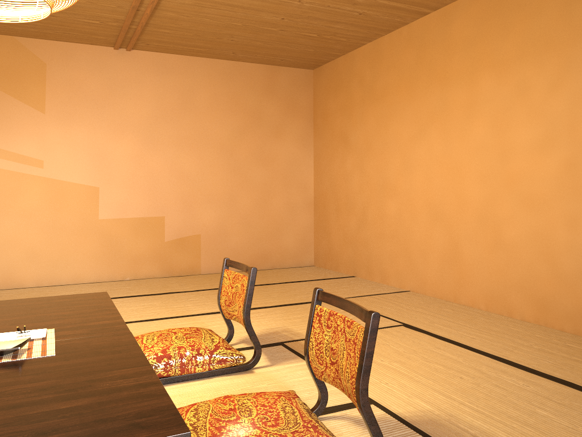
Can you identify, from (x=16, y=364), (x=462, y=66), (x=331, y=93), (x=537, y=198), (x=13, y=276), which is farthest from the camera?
(x=331, y=93)

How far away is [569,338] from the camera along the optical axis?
3.20 m

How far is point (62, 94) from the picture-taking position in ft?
17.0

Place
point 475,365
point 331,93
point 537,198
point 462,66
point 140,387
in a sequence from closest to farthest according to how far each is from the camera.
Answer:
point 140,387 < point 475,365 < point 537,198 < point 462,66 < point 331,93

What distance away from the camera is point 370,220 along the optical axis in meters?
5.37

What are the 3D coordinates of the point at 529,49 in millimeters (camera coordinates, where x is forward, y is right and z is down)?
(3525, 1672, -1253)

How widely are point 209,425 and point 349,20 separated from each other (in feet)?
13.0

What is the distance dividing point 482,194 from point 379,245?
1.47m

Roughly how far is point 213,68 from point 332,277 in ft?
9.08

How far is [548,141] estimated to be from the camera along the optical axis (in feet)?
11.2

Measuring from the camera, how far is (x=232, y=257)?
6.07 m

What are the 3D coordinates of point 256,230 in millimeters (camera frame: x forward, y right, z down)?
(6185, -422, 26)

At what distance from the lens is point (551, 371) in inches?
103

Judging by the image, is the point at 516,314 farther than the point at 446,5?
No

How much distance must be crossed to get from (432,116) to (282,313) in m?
2.17

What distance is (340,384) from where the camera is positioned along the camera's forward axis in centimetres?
184

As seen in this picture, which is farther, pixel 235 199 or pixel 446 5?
pixel 235 199

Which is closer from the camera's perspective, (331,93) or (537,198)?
(537,198)

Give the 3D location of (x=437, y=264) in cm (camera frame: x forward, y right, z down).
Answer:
(444, 130, 32)

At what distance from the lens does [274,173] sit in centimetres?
624

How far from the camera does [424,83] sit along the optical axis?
452 cm

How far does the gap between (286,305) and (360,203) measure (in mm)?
1804

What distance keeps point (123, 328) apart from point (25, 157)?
12.0 ft
